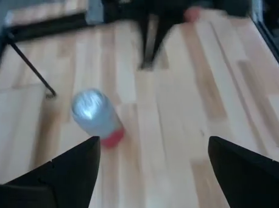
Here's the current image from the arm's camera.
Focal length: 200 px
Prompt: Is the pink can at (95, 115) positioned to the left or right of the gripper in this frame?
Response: left

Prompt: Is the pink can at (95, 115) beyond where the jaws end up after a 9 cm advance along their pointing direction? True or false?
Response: true

